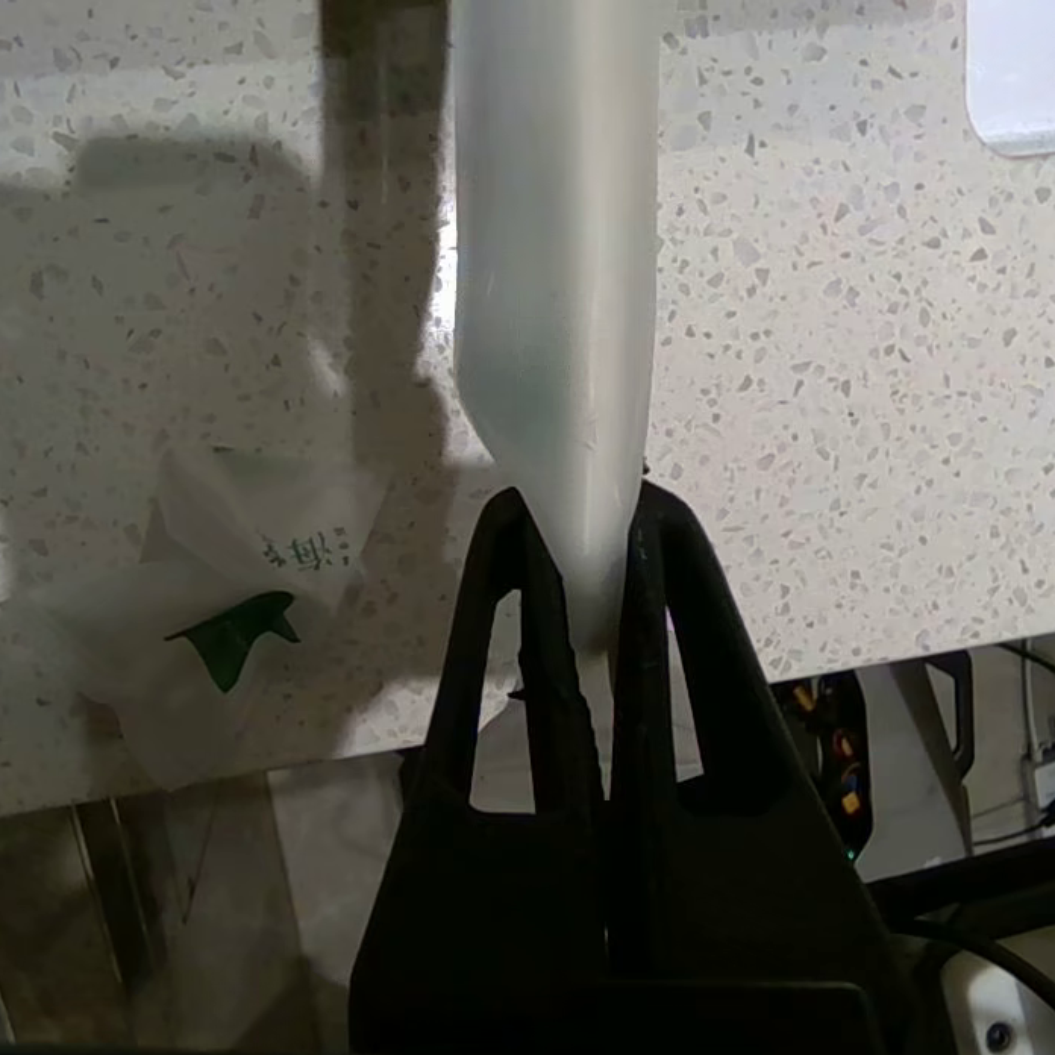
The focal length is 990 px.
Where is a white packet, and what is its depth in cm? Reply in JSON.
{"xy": [181, 626], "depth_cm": 21.0}
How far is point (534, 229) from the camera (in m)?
0.108
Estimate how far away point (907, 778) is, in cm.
106.5
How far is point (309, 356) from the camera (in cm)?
23.0
